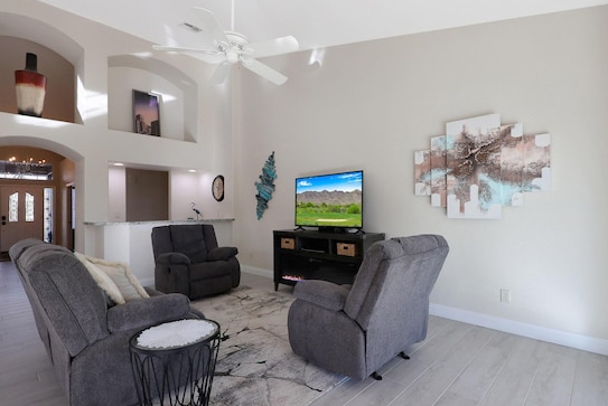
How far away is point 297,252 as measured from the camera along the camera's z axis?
14.3ft

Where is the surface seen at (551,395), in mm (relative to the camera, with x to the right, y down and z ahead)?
(1595, 1241, 1954)

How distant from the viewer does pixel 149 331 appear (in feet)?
5.76

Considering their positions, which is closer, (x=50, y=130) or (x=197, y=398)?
(x=197, y=398)

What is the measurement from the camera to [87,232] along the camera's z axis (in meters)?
4.98

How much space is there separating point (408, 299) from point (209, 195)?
200 inches

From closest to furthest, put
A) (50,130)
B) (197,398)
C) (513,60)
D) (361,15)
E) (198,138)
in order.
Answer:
(197,398) < (513,60) < (361,15) < (50,130) < (198,138)

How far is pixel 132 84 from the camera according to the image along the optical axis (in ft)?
20.7

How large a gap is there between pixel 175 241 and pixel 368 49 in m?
3.63

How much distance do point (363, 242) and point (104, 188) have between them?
4086 millimetres

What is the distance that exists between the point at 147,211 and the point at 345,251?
5.91m

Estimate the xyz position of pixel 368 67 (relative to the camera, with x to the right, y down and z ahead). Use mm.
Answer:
(833, -1711, 4068)

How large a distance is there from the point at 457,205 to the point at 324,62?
9.05 feet

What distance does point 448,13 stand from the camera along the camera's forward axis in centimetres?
316

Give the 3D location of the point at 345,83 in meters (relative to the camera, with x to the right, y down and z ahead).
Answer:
(0.57, -1.61, 4.33)

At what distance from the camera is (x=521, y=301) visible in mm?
2894

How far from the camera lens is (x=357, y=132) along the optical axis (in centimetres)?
419

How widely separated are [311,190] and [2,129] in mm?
4070

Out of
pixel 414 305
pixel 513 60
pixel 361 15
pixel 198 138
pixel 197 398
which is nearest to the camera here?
pixel 197 398

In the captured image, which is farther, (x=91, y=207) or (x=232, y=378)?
(x=91, y=207)

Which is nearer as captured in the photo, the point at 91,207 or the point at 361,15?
the point at 361,15

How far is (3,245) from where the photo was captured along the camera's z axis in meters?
9.11

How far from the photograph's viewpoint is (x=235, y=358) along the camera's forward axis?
2.54 meters
